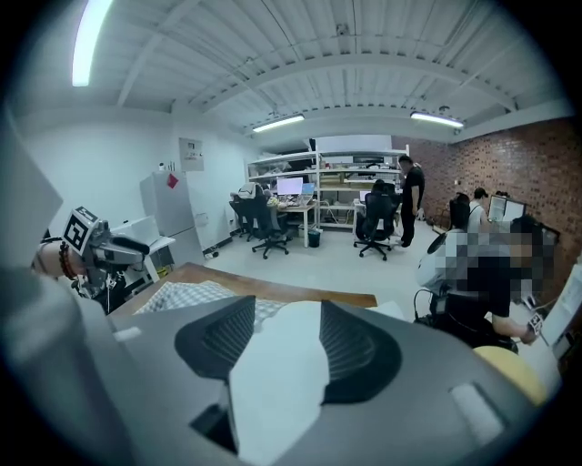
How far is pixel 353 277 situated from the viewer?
1646 millimetres

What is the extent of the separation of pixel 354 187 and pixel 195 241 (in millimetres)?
3224

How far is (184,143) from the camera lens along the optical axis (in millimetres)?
1761

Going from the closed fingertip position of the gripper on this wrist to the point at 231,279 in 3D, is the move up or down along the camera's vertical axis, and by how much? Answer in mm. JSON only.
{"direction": "down", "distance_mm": 175}

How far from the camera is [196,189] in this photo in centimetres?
216.1

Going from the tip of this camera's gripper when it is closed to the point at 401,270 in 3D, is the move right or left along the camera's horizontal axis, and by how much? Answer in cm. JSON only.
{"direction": "right", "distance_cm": 162.4}

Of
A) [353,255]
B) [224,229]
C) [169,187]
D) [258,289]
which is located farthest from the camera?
[224,229]

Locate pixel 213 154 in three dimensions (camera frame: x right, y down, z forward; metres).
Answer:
(-1.562, -1.611, 2.440)

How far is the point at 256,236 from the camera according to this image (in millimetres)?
2174

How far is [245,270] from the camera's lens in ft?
6.400

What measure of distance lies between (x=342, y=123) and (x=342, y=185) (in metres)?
1.715

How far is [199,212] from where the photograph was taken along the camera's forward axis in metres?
2.264

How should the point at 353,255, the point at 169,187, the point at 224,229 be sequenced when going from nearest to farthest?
the point at 169,187 < the point at 353,255 < the point at 224,229

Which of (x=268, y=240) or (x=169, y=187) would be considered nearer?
(x=169, y=187)

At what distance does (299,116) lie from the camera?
224.5 centimetres

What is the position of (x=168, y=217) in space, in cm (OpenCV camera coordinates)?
(-154.1, -17.7, 144.3)

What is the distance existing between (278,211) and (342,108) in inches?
113.69

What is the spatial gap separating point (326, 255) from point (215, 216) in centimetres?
229.6

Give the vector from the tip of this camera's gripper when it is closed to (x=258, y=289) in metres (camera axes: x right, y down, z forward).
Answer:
(-0.116, 0.188, 0.431)

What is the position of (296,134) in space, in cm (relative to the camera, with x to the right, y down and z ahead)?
(24.1, -275.8, 342.3)

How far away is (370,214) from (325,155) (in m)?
2.045

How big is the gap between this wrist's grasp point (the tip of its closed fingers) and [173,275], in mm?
850

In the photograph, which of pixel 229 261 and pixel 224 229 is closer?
pixel 229 261

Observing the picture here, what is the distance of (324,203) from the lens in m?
3.170

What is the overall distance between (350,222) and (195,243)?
10.564 feet

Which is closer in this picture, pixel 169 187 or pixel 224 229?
pixel 169 187

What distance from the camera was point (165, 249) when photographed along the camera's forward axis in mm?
1458
